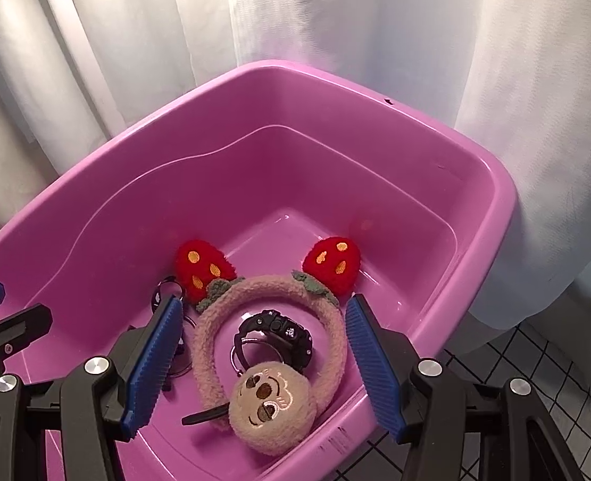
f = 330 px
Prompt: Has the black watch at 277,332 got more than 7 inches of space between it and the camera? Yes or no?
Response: yes

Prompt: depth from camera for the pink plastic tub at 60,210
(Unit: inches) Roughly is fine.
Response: 8 inches

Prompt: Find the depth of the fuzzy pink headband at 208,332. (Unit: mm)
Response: 298 millimeters

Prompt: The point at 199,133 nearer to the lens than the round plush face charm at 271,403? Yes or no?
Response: no

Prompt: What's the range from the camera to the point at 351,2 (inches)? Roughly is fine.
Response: 8 inches

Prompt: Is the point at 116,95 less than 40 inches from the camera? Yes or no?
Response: yes

